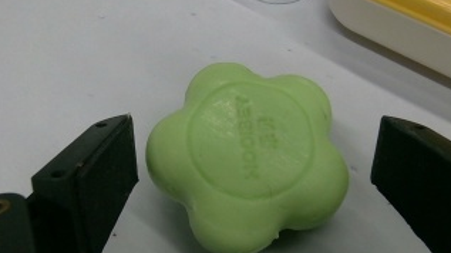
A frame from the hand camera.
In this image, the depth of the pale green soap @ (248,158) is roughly 9.1 centimetres.
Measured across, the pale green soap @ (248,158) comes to 5.9 centimetres.
